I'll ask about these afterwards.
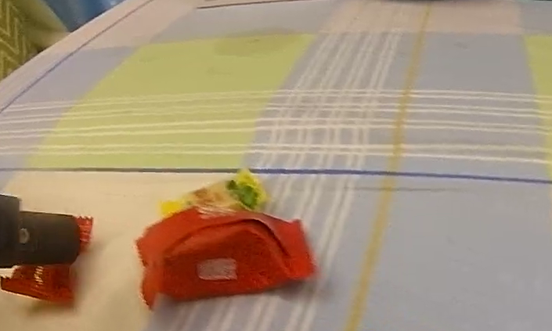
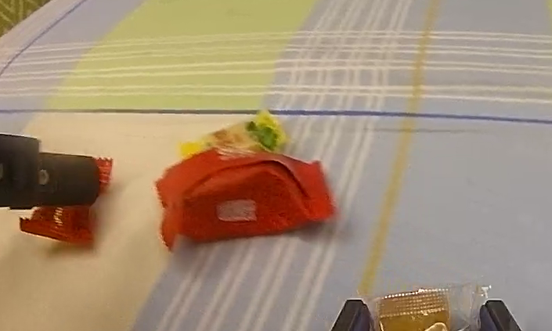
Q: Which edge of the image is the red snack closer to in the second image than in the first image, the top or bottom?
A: top
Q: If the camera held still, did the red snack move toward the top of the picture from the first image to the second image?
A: yes
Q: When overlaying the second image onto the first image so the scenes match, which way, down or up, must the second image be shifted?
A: down
